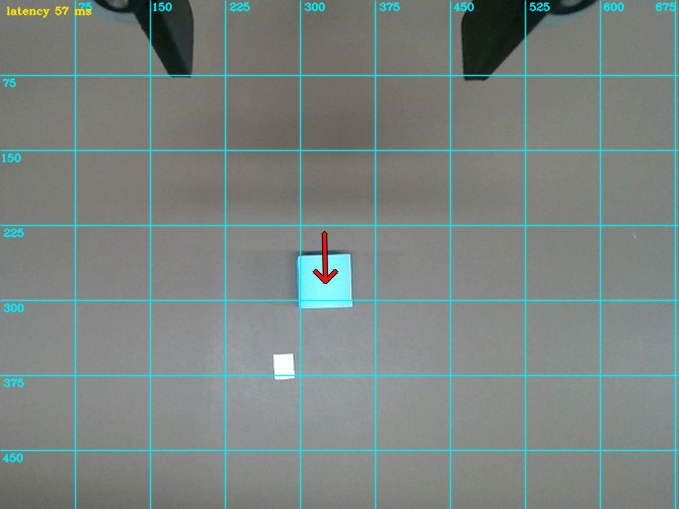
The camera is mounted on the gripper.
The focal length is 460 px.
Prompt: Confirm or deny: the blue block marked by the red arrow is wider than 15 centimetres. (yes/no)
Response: no

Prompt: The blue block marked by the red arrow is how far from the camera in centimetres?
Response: around 52.7 centimetres

